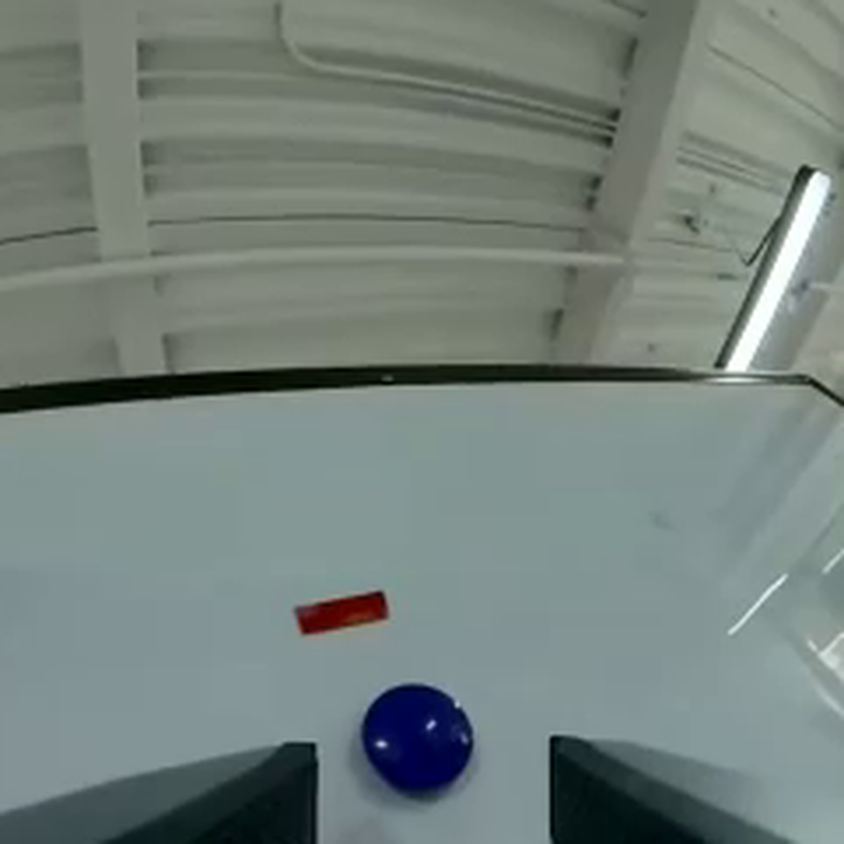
(1) What's the actual width across the blue magnet?
[a] 4.8 inches [b] 2.3 inches [c] 0.5 inches [d] 1.1 inches
Solution: [d] 1.1 inches
(2) depth check: the flat paper vs the blue magnet, which is farther
[a] the blue magnet [b] the flat paper
Solution: [b] the flat paper
(3) How far do you reckon the blue magnet at (414,740) is from the flat paper at (341,614)?
[a] 1.8 inches [b] 1.3 inches
Solution: [a] 1.8 inches
